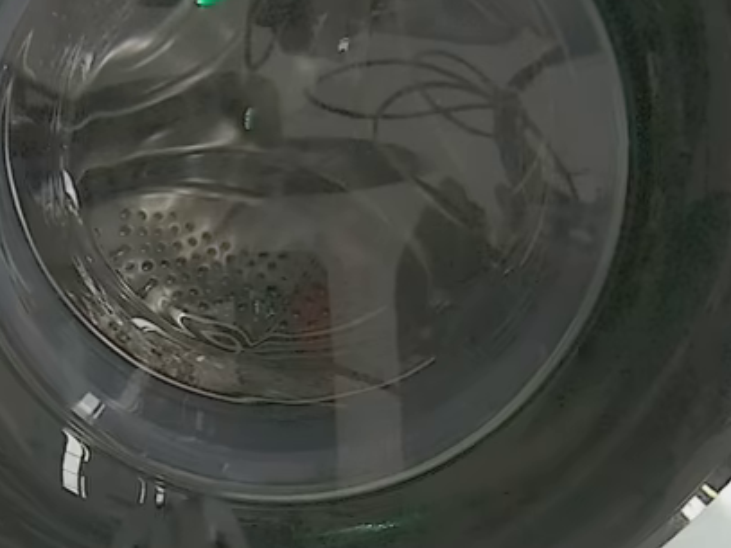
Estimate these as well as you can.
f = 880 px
Pixel [259, 243] is at a depth of 399 mm.
In this image, the depth of pixel [97, 166] is roughly 382 mm.
The actual distance between pixel [561, 184] and pixel [97, 166] is close to 195 mm.
From the lens, pixel [561, 184] is about 383 mm away.
A string stretched from pixel [408, 347] to pixel [658, 358] would measure 102 mm.
The estimated depth of pixel [658, 358] from the camera is 383 mm.
Pixel [590, 248] sits 387 mm from the camera.
Measured from the camera, pixel [200, 229] is 396 mm away.
